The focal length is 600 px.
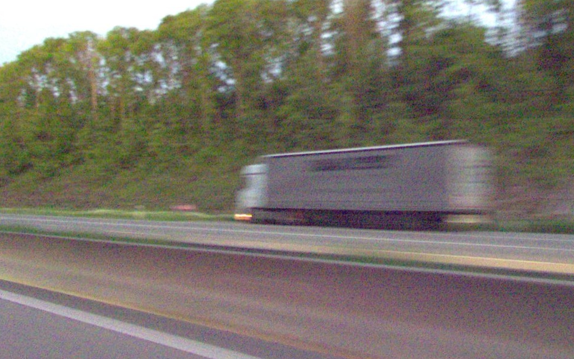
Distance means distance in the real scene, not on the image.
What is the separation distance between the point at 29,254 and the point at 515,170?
118ft

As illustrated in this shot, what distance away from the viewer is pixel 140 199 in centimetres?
7736

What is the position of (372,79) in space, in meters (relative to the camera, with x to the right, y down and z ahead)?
(9.87, -11.06, 68.11)

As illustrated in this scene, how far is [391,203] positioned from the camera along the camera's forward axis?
2883 centimetres

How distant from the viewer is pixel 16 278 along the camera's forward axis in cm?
1120

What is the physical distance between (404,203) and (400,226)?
1106mm

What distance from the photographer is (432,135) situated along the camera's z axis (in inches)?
2435

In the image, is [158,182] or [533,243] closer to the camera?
[533,243]

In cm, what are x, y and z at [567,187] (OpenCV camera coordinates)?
(1917, 50, 3902)

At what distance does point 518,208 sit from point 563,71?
68.6 ft

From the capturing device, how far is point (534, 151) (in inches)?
1899

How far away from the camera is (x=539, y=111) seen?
53276 mm

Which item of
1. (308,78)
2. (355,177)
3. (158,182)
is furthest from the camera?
(158,182)

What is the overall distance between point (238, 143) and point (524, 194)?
46.4 metres

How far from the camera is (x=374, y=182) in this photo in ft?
97.0

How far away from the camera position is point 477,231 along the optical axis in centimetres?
2906

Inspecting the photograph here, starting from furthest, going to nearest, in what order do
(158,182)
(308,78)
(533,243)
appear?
(158,182), (308,78), (533,243)

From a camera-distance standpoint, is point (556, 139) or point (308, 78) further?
point (308, 78)

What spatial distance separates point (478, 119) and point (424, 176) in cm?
3238

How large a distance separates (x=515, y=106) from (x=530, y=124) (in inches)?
153

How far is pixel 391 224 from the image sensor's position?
28818mm

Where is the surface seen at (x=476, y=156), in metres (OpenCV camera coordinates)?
(8.92, -1.05, 27.35)
